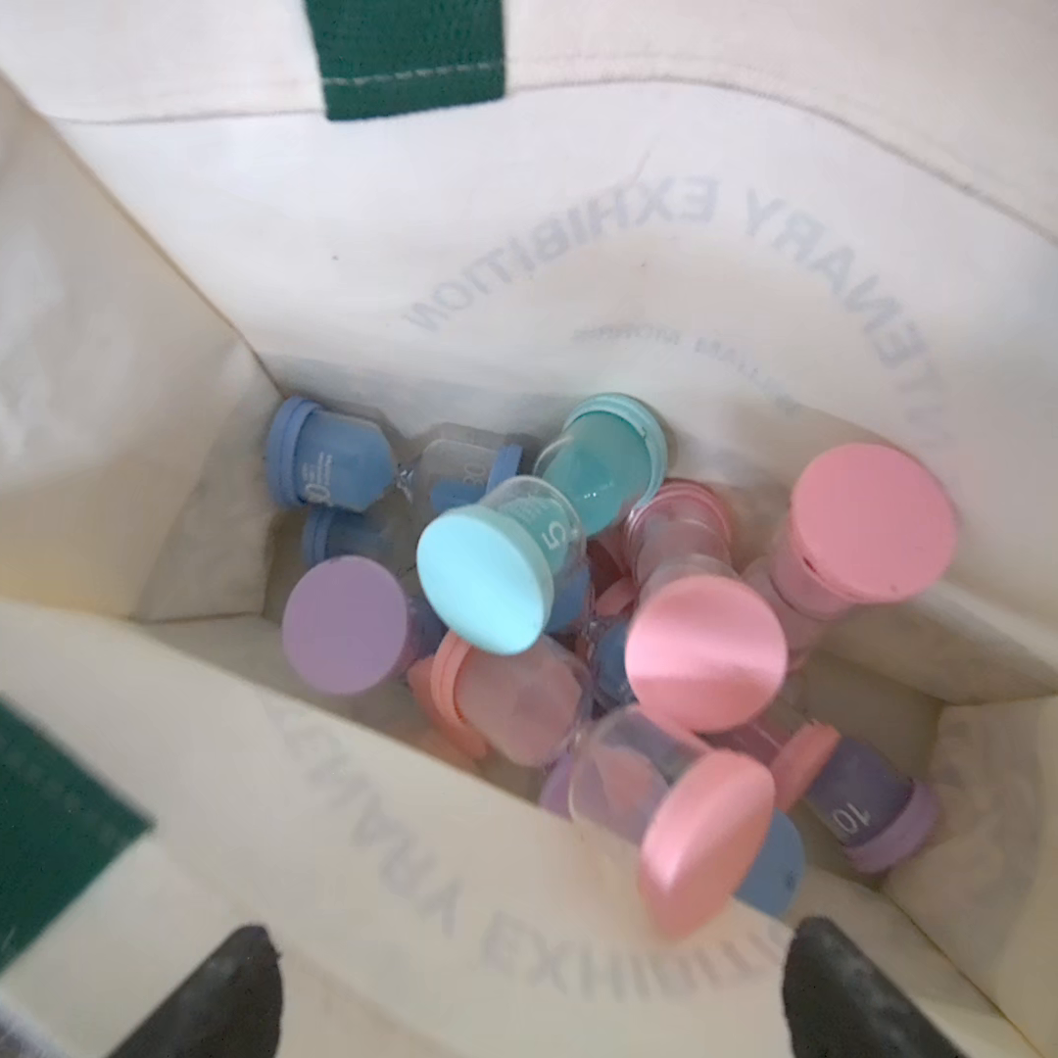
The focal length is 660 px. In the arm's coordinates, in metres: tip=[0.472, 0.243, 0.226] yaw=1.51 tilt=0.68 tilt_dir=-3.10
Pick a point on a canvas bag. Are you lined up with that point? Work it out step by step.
Canvas bag: at (995, 242)
Going straight down, the gripper lands at: (555, 875)
Error right in the picture ≈ 0.088 m
Error up in the picture ≈ 0.119 m
Picture right, in the arm's axes = (cos(yaw), sin(yaw)) = (cos(1.51), sin(1.51)) = (0.061, 0.998)
Picture up, in the arm's axes = (-sin(yaw), cos(yaw)) = (-0.998, 0.061)
Move = error right × picture right + error up × picture up = 0.088 × (0.061, 0.998) + 0.119 × (-0.998, 0.061) = (-0.113, 0.095) m
Goal = tip + move = (0.472, 0.243) + (-0.113, 0.095) = (0.359, 0.338) m
Length of the move = √((-0.113)² + 0.095²) = 0.148 m
Lined up (within 0.02 m)? 0.148 ≥ 0.02, so no
